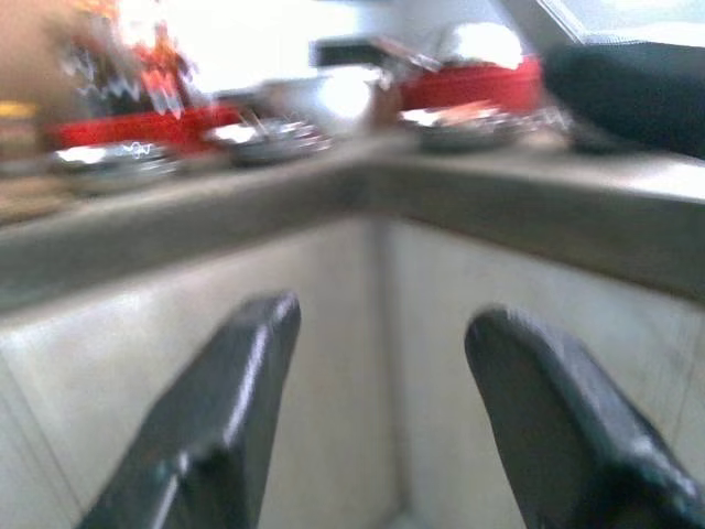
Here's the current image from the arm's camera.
- viewer distance to the spot at pixel (238, 231): 564 mm
- viewer distance to the spot at pixel (624, 333): 416 mm
- viewer distance to the spot at pixel (553, 229): 424 mm
